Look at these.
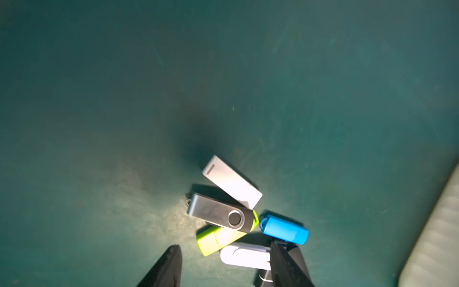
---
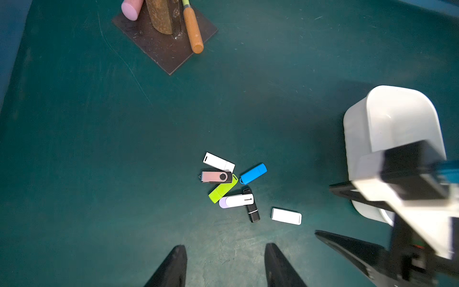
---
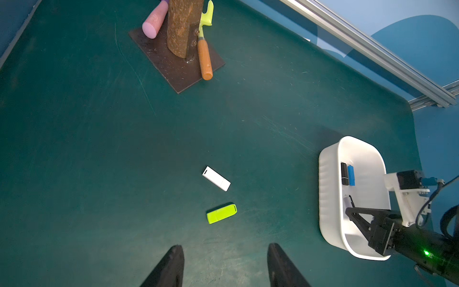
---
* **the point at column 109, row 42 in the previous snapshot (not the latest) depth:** 29 cm
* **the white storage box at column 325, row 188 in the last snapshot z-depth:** 37 cm
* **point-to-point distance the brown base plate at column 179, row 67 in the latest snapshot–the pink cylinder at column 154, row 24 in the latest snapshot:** 8 cm
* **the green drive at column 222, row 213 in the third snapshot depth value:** 29 cm
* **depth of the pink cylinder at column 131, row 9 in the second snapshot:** 27 cm
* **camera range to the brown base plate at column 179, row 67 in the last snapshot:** 32 cm
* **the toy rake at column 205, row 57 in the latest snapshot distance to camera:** 32 cm
